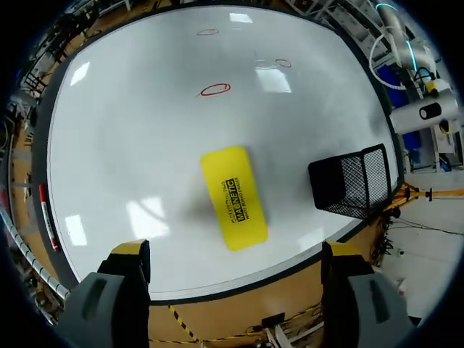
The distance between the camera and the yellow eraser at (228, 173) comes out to 158 millimetres.
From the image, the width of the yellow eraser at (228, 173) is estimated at 47 millimetres.
